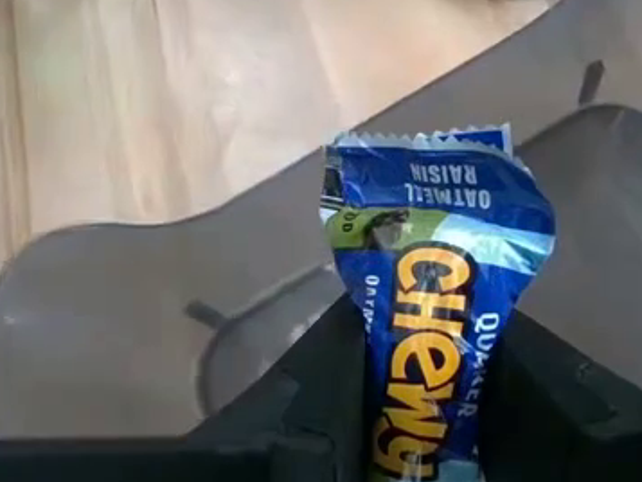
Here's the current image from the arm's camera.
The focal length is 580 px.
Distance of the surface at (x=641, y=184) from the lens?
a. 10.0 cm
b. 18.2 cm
b.
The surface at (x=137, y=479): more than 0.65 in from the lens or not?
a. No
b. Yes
b.
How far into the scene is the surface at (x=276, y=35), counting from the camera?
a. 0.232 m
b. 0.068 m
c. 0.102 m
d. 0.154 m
a.
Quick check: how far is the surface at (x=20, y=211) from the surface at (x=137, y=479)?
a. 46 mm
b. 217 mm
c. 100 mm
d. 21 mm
b.
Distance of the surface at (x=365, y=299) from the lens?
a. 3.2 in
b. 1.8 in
a.
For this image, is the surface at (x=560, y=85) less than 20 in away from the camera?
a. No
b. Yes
b.
